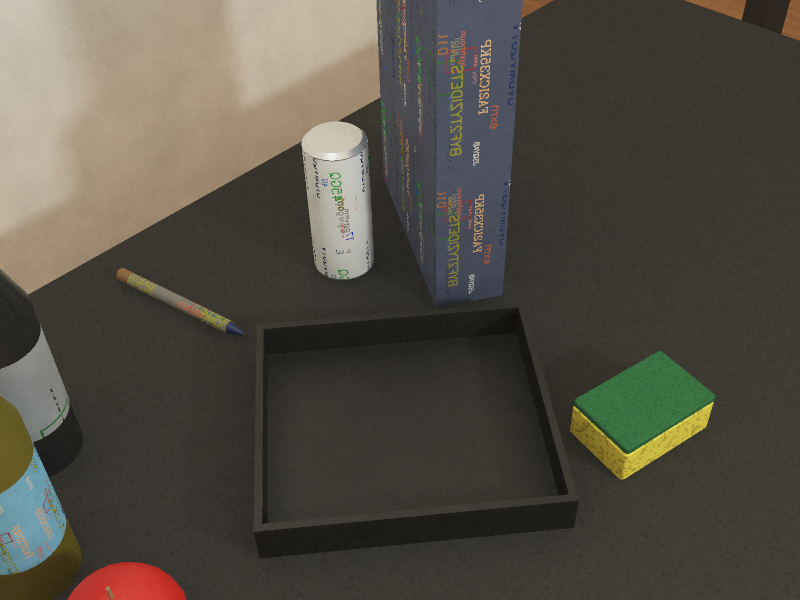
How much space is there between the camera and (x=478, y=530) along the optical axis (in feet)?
2.138

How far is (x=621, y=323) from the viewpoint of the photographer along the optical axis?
804mm

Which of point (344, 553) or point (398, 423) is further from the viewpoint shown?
point (398, 423)

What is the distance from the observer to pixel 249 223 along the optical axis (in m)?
0.912

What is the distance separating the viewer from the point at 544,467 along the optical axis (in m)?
0.695

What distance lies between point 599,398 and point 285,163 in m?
0.438

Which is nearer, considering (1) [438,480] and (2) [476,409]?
(1) [438,480]

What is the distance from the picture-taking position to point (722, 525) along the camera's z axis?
2.164 ft

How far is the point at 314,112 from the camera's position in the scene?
132.3 cm

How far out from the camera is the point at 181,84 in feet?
3.721

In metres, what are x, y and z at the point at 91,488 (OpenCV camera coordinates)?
(-0.221, 0.135, 0.694)

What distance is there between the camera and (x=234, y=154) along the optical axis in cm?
125.0

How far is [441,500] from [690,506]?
0.172m

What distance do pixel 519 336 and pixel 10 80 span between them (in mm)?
582

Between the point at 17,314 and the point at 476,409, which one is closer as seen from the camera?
the point at 17,314

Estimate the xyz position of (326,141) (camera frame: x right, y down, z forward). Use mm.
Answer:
(-58, -126, 771)

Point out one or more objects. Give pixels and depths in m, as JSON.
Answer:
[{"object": "marker", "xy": [179, 302], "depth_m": 0.819}, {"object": "tray", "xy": [404, 432], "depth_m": 0.721}]

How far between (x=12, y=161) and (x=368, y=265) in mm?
432
